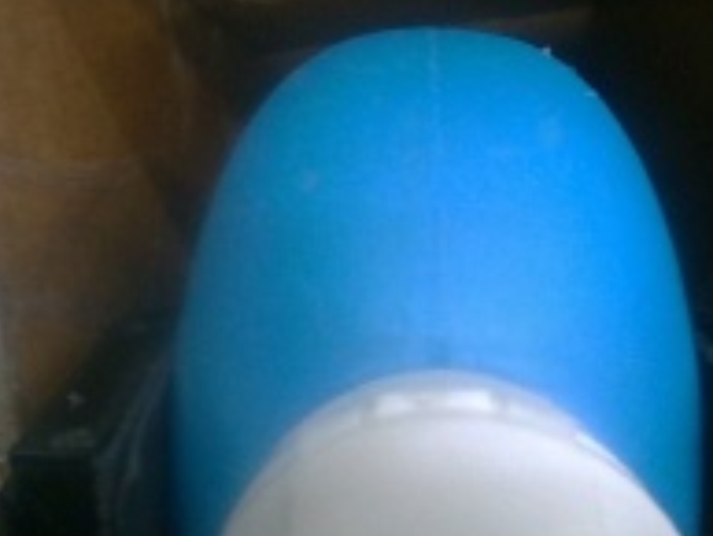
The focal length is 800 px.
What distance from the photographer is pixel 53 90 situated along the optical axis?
96 millimetres

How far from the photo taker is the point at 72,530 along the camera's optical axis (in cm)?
6.9

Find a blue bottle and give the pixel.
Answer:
[434,275]

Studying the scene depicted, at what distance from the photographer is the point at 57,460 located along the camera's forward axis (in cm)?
6.8

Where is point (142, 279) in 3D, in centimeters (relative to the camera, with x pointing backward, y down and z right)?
(-9.5, 0.1, -2.5)

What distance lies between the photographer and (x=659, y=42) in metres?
0.159

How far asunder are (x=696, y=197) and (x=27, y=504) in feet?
0.366

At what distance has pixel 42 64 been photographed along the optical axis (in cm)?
9.4

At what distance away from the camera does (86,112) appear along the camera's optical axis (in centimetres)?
10.4

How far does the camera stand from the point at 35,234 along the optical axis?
88 millimetres

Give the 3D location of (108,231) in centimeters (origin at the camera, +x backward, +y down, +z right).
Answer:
(-8.9, -0.4, -2.8)

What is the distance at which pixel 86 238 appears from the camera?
10.0 centimetres
